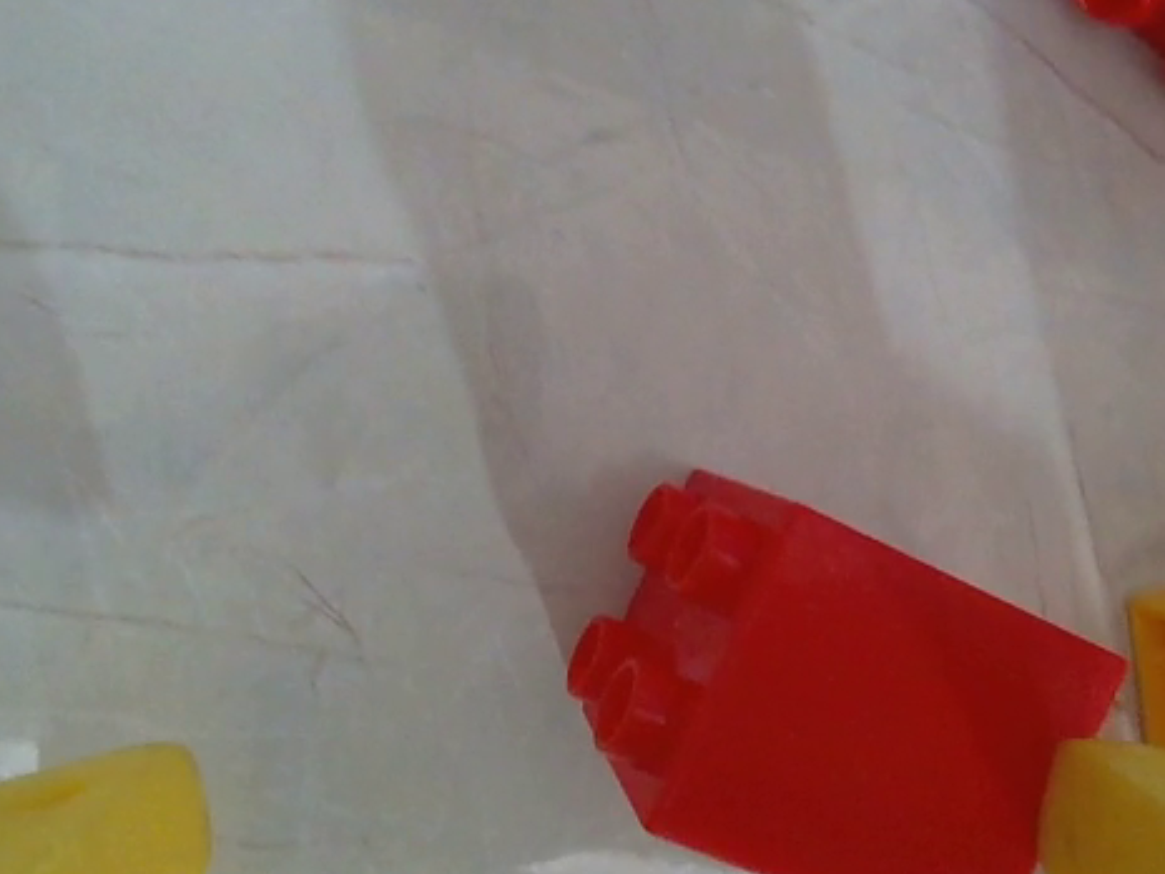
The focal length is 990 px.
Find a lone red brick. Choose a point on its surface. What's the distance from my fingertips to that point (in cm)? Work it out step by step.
Where the fingertips would meet: pixel (621, 795), depth ~ 9.3 cm
Lone red brick: pixel (842, 709), depth ~ 8.9 cm
Ahead = object depth - fingertip depth = 8.9 - 9.3 = -0.4 cm
Right of the fingertips ~ 2.0 cm
Down from the fingertips ~ -0.9 cm
Straight-line distance = sqrt(ahead**2 + right**2 + down**2) = sqrt((-0.4)**2 + 2.0**2 + (-0.9)**2) = 2.2 cm
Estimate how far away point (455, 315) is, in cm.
11.0
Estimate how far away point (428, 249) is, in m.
0.109
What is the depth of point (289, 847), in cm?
10.9
